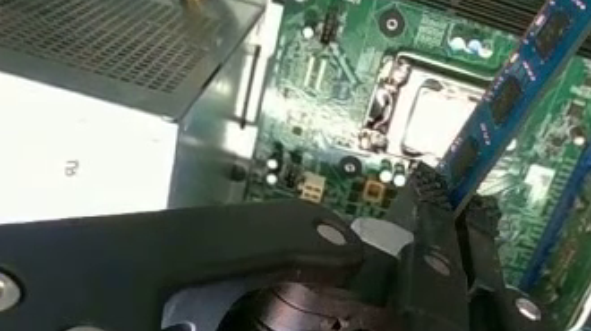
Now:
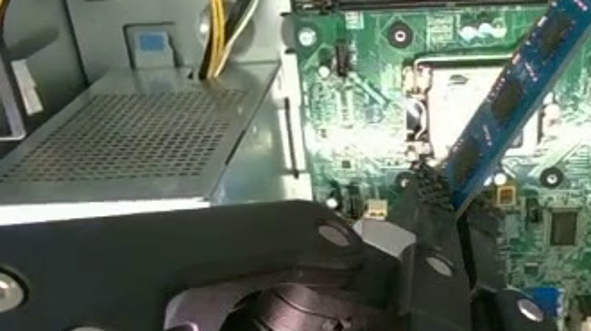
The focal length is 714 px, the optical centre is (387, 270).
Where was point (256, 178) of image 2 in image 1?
[207, 116]
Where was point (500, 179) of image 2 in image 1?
hidden
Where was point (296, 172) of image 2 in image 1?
[243, 122]
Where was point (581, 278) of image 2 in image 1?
hidden
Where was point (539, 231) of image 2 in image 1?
hidden
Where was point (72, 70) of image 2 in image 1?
out of view
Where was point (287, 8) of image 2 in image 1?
out of view
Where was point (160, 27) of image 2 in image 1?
out of view
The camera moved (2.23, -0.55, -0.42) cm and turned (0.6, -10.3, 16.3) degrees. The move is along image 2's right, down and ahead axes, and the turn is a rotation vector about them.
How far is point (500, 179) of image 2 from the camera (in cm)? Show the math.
Same point in image 1: hidden, so can't triangulate
Depth ≈ 35.6 cm
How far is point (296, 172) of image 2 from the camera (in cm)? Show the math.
Same point in image 1: (243, 122)
Lens distortion: small
Without the rotation = (243, 122) rotated by (-0.6, 10.3, -16.3) degrees = (338, 160)
Shift in x = 338 - 296 = 42 px
Pixels from centre = 338 - 387 = -49 px
Depth = (focal length · move right - pixels from centre · move ahead) / shift = (714 · 2.23 - (-49) · (-0.42)) / 42 = (1592.22 - 20.58) / 42 = 1571.64 / 42 = 37.4 cm
